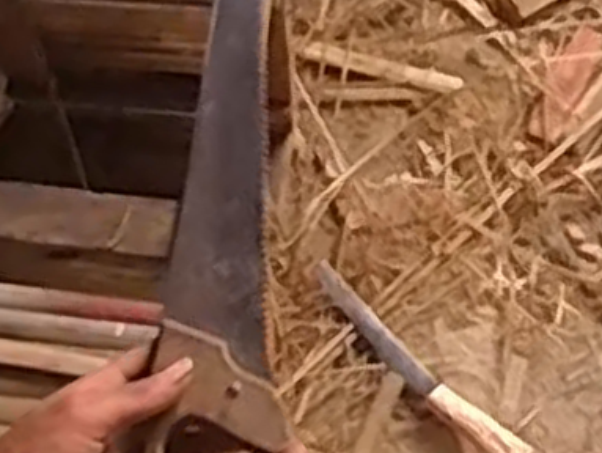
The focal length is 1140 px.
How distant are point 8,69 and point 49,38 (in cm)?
9.9

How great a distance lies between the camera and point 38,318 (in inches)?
43.97

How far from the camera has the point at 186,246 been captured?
61.7 centimetres

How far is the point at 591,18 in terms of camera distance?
1.77 m

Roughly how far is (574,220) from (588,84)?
216 mm

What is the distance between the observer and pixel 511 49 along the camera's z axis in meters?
1.75

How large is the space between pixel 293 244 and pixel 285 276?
47 mm

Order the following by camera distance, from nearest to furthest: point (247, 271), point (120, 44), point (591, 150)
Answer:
point (247, 271), point (120, 44), point (591, 150)

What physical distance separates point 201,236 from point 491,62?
3.915 ft

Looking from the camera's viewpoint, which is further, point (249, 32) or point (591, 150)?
point (591, 150)

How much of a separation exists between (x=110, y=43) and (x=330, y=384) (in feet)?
1.78

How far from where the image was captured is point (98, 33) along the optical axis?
4.907 ft

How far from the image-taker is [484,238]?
1635 mm

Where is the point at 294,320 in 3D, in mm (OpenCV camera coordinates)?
(-9, 129, 1564)

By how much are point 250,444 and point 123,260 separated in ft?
2.02

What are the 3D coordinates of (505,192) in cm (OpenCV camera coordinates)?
(29.6, -4.9, 165.9)

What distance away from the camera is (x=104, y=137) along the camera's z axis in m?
1.62

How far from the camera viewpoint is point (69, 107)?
5.241ft

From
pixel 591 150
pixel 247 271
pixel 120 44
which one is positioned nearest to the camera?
pixel 247 271

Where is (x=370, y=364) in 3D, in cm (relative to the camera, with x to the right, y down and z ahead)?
(9.5, 18.8, 155.7)

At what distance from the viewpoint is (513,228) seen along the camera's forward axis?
164.6 cm
